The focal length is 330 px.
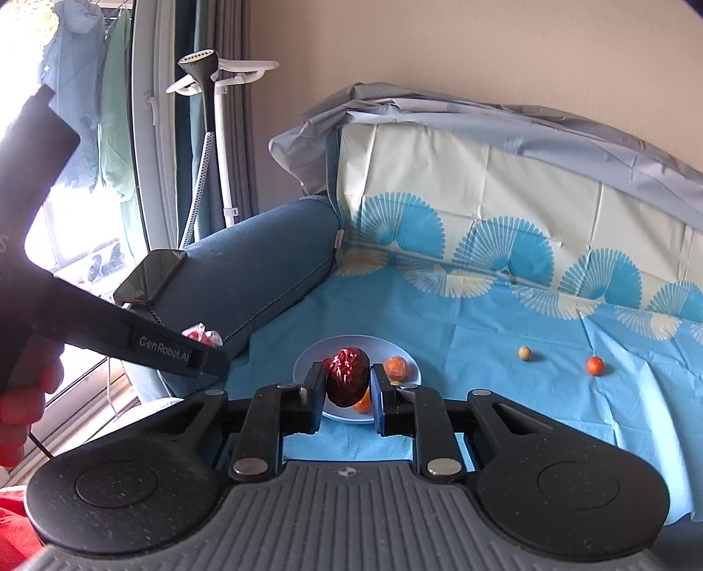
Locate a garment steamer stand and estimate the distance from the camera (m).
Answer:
(211,132), 0.833 m

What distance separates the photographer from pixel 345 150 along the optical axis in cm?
86.5

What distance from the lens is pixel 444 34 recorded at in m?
0.73

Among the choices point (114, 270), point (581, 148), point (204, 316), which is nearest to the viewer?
point (204, 316)

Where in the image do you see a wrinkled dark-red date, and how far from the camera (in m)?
(347, 376), 0.125 m

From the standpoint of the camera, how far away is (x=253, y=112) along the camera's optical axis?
1095 mm

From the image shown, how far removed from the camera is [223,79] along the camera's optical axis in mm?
777

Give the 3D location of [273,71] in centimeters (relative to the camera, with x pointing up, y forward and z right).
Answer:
(81.8, 98.6, -27.5)

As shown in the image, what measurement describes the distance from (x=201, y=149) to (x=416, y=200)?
0.68 meters

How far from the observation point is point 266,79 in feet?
3.31

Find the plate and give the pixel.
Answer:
(308, 358)

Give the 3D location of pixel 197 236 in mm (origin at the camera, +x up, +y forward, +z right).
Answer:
(196, 1031, -519)

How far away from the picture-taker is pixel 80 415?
841 millimetres

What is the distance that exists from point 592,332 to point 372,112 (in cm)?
79.5

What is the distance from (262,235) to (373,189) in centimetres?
34.8

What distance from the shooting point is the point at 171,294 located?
0.45m

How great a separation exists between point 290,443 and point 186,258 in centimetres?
35.8

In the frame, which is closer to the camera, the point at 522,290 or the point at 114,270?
the point at 522,290

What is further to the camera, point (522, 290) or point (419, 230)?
point (419, 230)

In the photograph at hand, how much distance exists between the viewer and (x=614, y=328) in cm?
59.9
